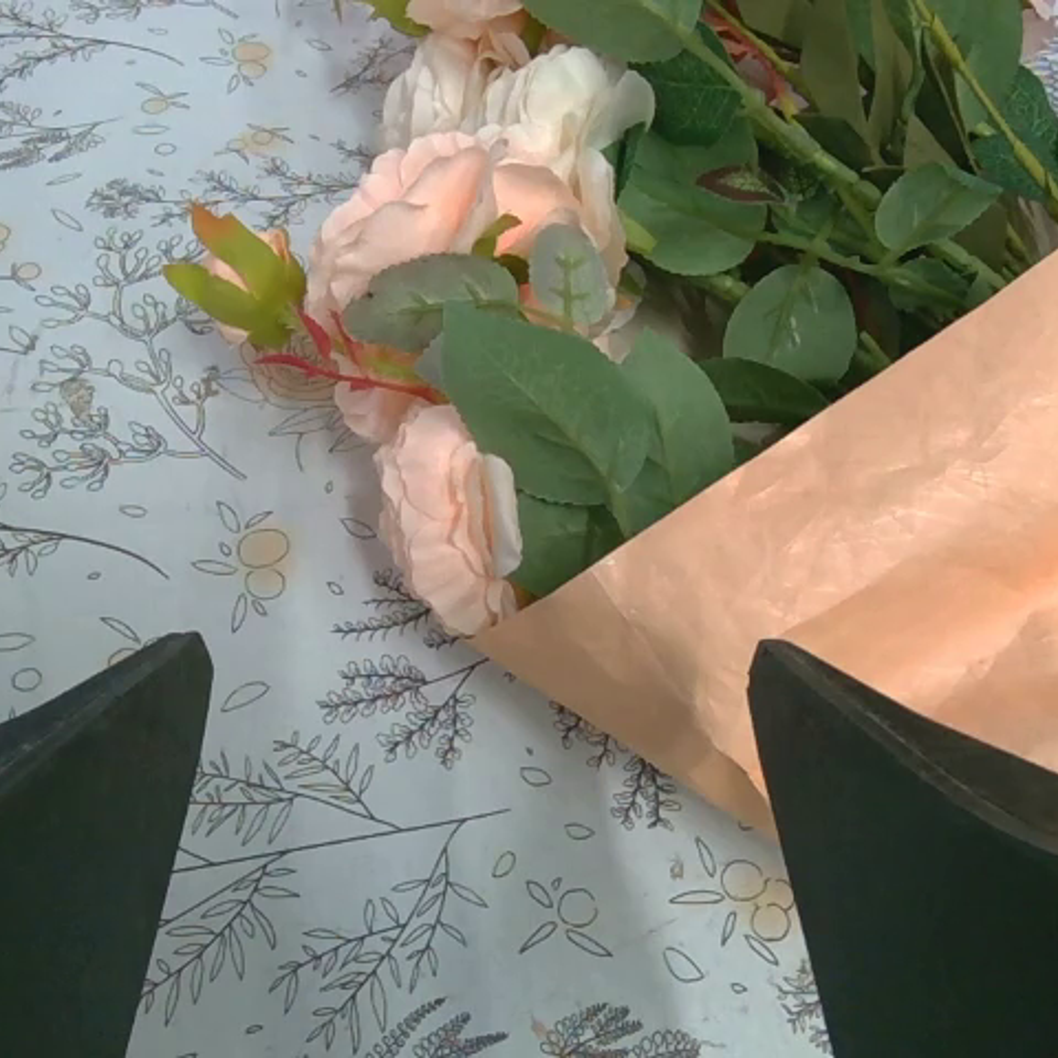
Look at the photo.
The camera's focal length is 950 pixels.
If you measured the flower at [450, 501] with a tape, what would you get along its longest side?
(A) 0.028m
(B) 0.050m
B
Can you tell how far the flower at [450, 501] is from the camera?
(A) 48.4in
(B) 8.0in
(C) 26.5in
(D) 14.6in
B
